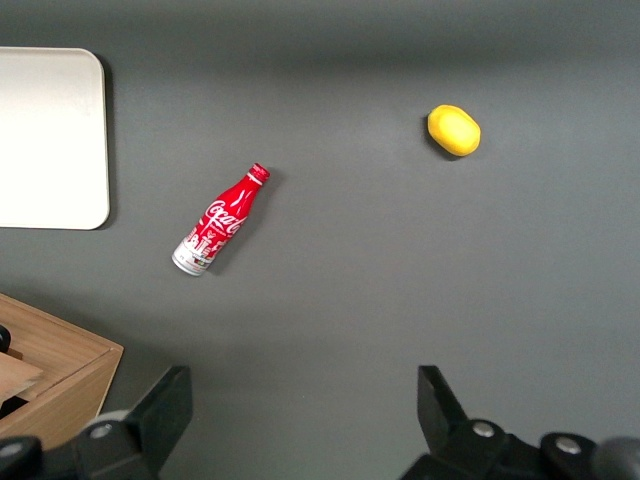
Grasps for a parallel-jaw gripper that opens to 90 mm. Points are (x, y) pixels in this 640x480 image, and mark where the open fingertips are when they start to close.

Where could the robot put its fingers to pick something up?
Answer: [[206, 204], [243, 236]]

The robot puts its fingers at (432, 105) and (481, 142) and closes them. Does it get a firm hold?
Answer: Yes

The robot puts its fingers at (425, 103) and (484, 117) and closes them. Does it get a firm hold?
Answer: No

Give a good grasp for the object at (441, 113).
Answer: [[435, 152], [468, 111]]

